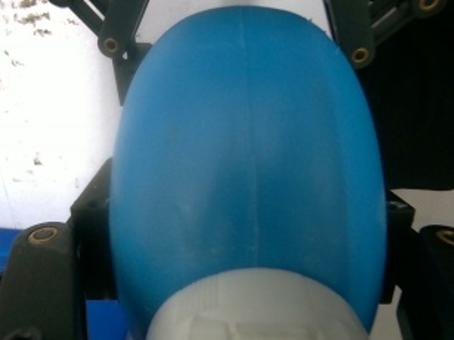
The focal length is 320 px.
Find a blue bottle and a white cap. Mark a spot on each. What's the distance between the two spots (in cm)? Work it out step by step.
Blue bottle: pixel (250, 155), depth ≈ 6.4 cm
White cap: pixel (258, 314), depth ≈ 5.1 cm
Offset across the image ≈ 2.6 cm
Depth offset = 6.4 − 5.1 = 1.3 cm
Straight-line distance = √(offset across the image² + depth offset²) = √(2.6² + 1.3²) = 2.9 cm
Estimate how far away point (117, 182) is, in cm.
7.2
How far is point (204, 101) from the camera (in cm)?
6.7
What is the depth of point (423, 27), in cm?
33.7
